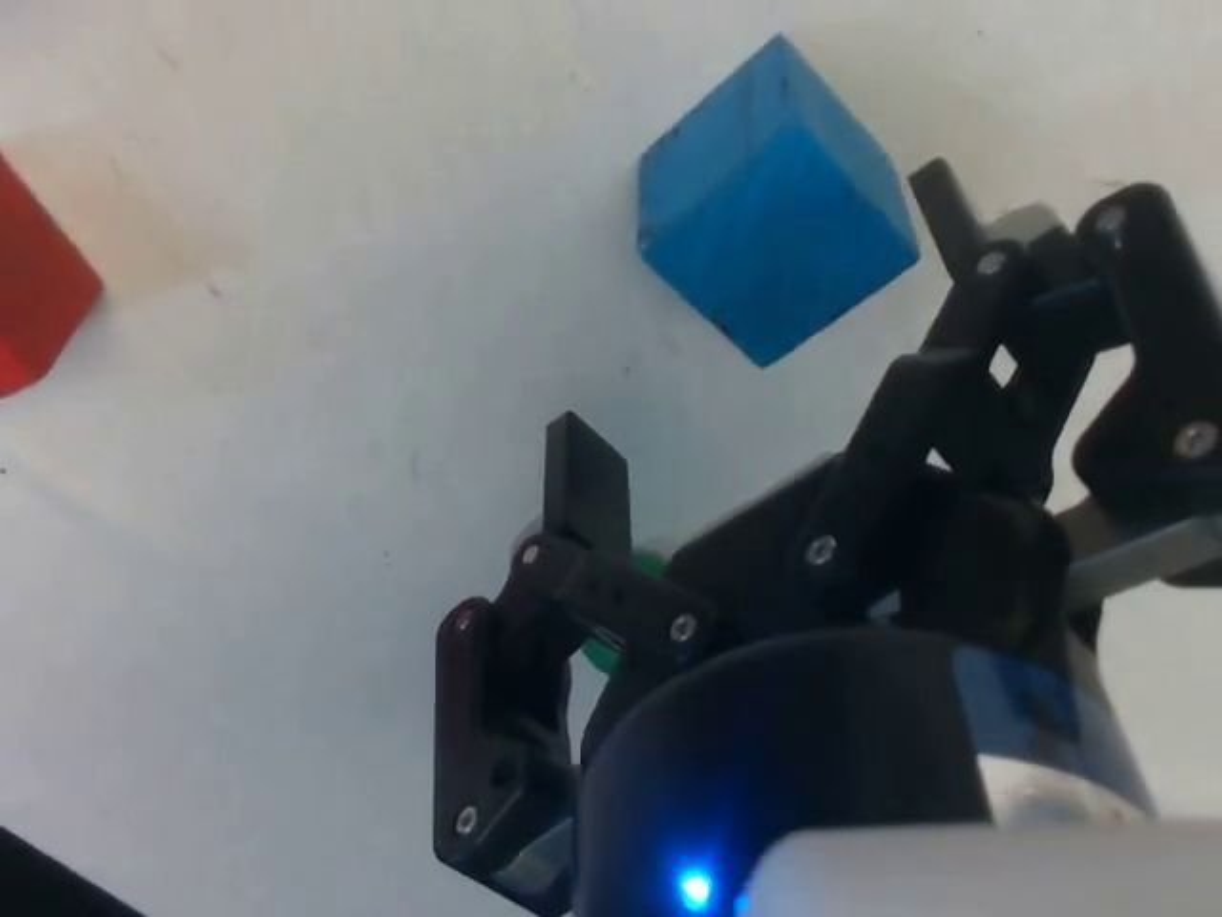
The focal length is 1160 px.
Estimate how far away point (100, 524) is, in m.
0.409
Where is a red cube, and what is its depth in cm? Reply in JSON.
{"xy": [29, 285], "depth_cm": 31.2}
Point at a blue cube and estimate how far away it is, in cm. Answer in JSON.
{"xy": [774, 197], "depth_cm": 26.4}
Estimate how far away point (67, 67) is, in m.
0.299
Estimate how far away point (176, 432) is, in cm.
38.1
